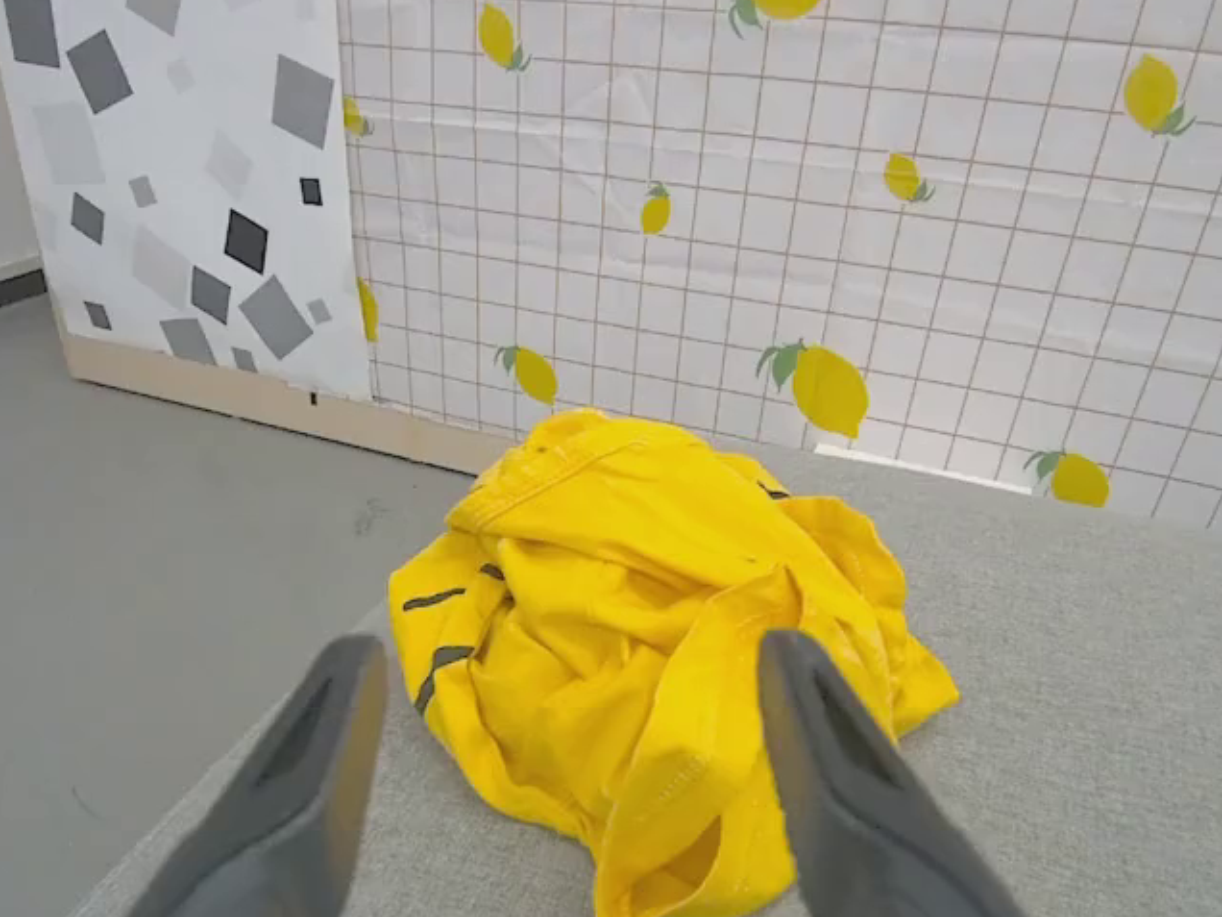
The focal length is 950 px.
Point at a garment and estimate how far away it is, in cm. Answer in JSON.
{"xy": [625, 556], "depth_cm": 29.7}
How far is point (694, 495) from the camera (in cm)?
30.5
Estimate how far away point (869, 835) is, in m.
0.088
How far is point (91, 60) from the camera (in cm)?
115.2
